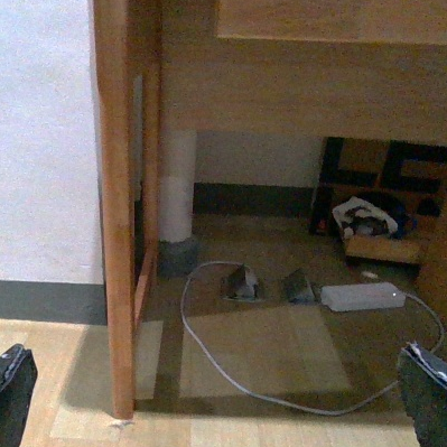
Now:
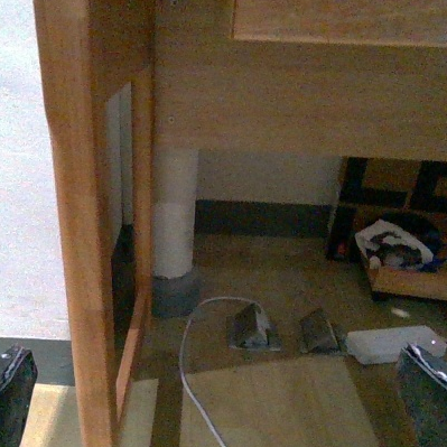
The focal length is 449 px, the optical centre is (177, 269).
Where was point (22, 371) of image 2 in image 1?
on the gripper
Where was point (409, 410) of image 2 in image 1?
on the gripper
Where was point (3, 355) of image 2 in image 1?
on the gripper
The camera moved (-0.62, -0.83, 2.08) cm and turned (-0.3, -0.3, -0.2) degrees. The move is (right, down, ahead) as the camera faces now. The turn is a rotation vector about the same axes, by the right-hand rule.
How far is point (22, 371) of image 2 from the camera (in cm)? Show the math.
In image 1: it moves with the camera, so can't triangulate
Estimated depth ≈ 9.4 cm
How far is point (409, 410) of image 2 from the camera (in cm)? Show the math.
In image 1: it moves with the camera, so can't triangulate
Estimated depth ≈ 9.8 cm
